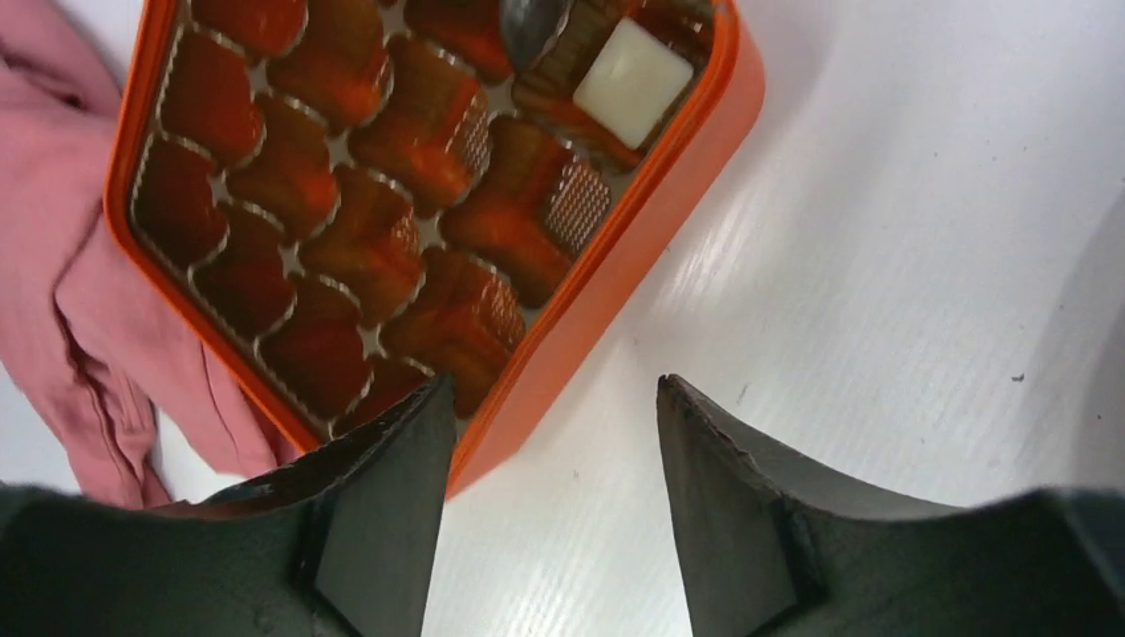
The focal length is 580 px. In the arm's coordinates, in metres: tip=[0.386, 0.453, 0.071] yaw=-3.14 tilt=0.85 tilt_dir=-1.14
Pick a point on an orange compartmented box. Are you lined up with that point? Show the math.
Orange compartmented box: at (458, 215)
Where the gripper would land if it went straight down: (625, 349)
Error right in the picture ≈ -0.037 m
Error up in the picture ≈ 0.044 m
Picture right, in the arm's axes = (cos(yaw), sin(yaw)) = (cos(-3.14), sin(-3.14)) = (-1.000, -0.002)
Picture up, in the arm's axes = (-sin(yaw), cos(yaw)) = (0.002, -1.000)
Move = error right * picture right + error up * picture up = -0.037 * (-1.000, -0.002) + 0.044 * (0.002, -1.000) = (0.037, -0.044) m
New position = tip + move = (0.386, 0.453) + (0.037, -0.044) = (0.423, 0.409) m
Length of the move = sqrt(0.037^2 + (-0.044)^2) = 0.057 m
Lined up (within 0.02 m)? 0.057 >= 0.02, so no
